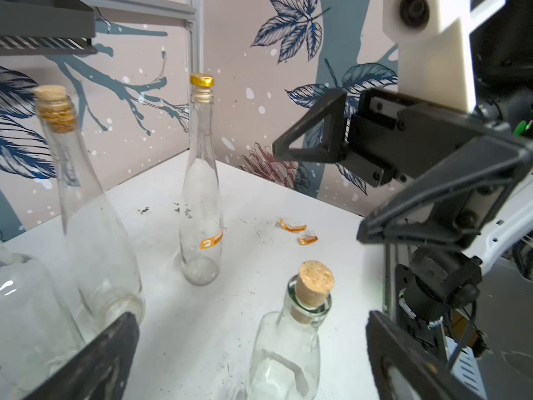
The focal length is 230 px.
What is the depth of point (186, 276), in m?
0.433
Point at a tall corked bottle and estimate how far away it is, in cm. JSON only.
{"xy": [100, 248], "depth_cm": 26.4}
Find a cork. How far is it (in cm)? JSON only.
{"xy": [56, 114], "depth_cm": 20.2}
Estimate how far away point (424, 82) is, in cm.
15.9
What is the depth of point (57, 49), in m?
0.358
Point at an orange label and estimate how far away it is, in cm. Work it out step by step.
Position in the image: (207, 243)
Edge pixels: (200, 247), (223, 235)
Size in pixels = √((223 − 200)² + (247 − 235)²) = 26 px
Real size ≈ 4.2 cm
Distance = focal length × real size ÷ size in pixels = 230 × 4.2 ÷ 26 = 37.2 cm
